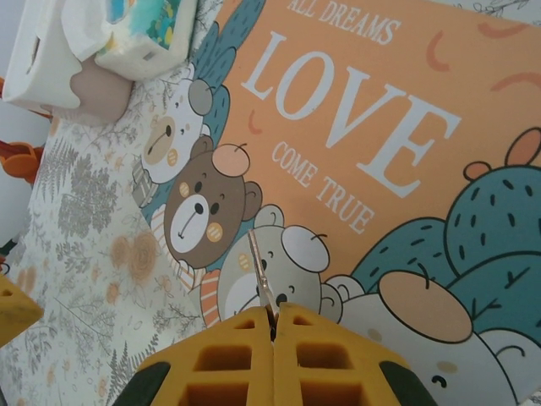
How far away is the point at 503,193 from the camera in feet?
0.240

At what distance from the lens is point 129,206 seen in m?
0.324

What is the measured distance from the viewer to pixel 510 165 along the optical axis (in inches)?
2.89

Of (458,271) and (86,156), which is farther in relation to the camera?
(86,156)

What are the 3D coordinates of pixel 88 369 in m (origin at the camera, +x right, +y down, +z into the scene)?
(-0.175, 0.159, 0.315)

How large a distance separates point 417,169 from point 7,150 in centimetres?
68.7

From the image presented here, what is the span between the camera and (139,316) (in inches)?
10.95

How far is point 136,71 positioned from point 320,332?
0.331 m

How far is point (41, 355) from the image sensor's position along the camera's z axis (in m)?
0.387

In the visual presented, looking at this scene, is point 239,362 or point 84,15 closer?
point 239,362

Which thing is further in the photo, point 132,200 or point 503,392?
point 132,200

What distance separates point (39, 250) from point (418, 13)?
1.737 ft

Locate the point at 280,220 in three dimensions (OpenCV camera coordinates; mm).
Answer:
(3, 6, 109)

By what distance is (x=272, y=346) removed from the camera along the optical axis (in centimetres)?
7.0

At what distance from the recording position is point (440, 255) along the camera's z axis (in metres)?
0.079

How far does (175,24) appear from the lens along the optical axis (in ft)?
0.951
